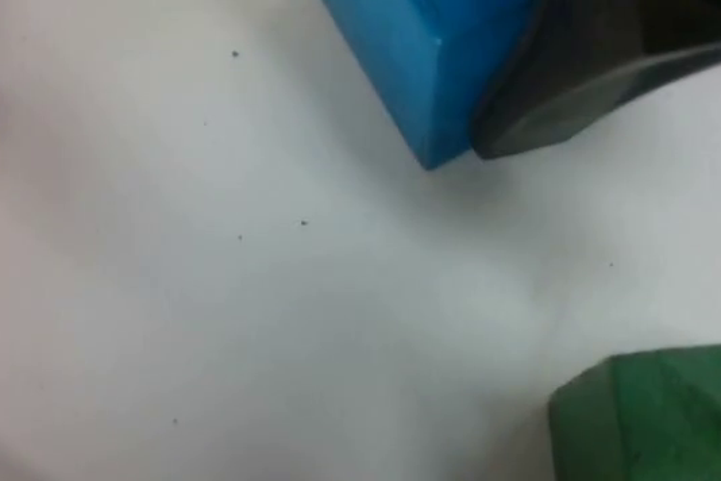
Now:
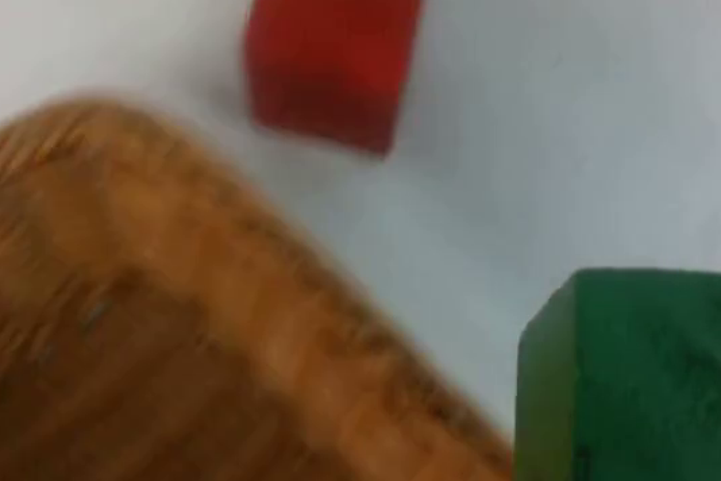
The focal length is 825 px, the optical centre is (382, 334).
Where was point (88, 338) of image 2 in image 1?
out of view
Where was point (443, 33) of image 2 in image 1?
[9, 64]
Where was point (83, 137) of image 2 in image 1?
out of view
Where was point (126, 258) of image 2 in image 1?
out of view
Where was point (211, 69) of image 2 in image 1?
out of view
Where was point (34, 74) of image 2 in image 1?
out of view
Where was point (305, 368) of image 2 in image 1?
out of view
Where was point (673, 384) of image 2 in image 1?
moved
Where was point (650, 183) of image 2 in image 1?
[398, 240]
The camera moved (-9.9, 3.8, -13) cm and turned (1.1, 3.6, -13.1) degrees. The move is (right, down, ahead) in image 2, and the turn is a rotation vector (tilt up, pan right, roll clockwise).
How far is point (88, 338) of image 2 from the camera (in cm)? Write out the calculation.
In image 1: out of view, so can't triangulate
Depth by eye ≈ 26.3 cm
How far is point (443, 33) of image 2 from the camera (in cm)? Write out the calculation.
In image 1: (9, 64)
Lens distortion: small
Corrected for the turn = (9, 64) rotated by (-1.1, -3.6, 13.1) degrees = (20, -11)
Disparity in x = 20 - 443 = -423 px
Pixels from centre = 20 - 382 = -362 px
Depth = (focal length × move right - pixels from centre × move ahead) / disparity = (825 × (-9.9) - (-362) × (-13)) / (-423) = (-8167.5 - 4706) / (-423) = -12873.5 / (-423) = 30.4 cm
